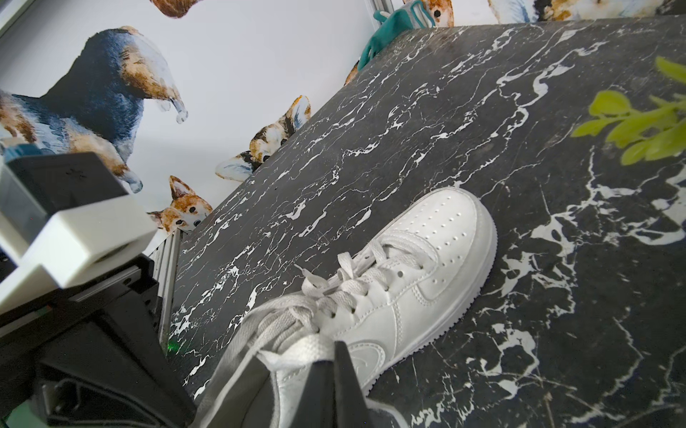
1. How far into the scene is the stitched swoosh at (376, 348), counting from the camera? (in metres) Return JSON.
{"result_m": 0.154}
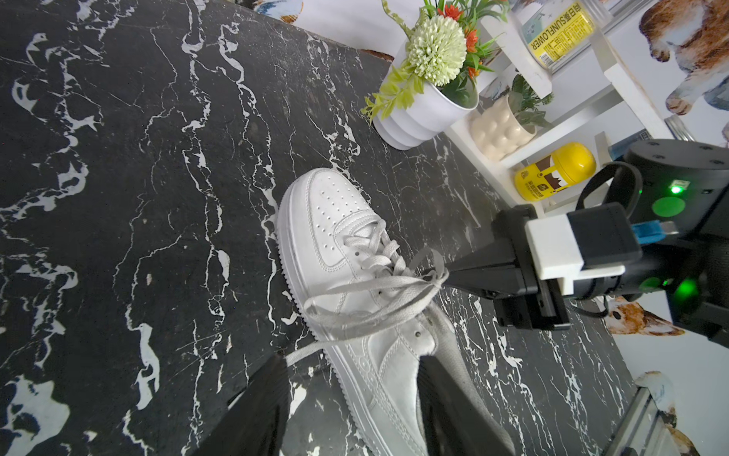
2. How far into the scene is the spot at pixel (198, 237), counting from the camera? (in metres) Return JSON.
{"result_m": 0.224}
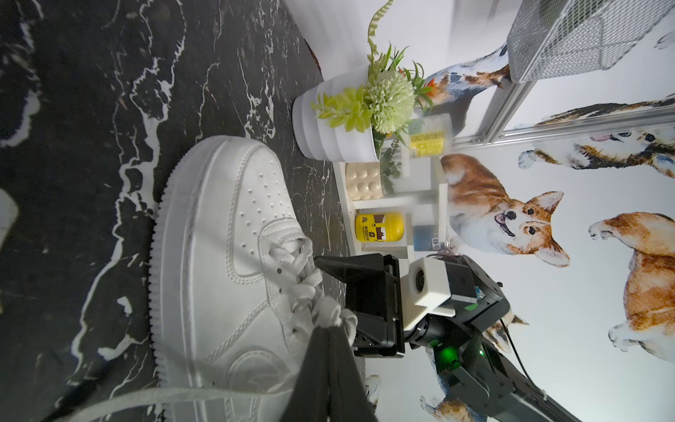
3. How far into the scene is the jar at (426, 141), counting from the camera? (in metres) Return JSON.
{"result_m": 0.501}
